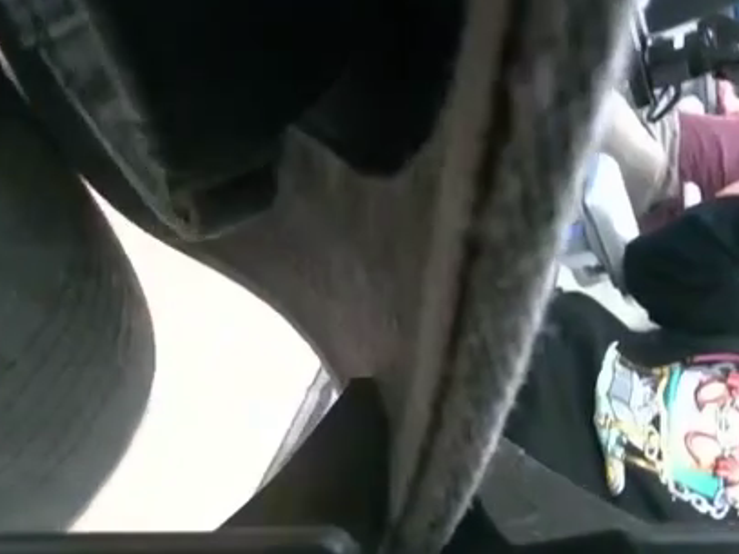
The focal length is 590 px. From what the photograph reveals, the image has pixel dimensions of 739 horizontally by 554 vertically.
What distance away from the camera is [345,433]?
82 mm

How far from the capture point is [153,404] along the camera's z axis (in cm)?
19.6

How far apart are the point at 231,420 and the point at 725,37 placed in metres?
0.804

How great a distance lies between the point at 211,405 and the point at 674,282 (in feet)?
2.455

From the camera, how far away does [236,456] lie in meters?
0.221

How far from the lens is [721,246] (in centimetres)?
76.3

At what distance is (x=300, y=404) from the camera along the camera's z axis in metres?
0.252

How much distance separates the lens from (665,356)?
2.395 ft

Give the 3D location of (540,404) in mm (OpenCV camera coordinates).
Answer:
(199, 150, 703)

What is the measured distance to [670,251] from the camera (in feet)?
2.643

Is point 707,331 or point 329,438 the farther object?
point 707,331

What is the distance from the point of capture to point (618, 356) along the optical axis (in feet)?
2.409

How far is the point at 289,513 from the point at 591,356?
2.420 feet

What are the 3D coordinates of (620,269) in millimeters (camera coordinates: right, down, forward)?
(360, -10, 877)

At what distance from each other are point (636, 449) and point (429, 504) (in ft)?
2.193

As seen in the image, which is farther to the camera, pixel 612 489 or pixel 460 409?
pixel 612 489

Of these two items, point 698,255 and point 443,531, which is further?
point 698,255

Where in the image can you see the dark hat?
(503, 237)
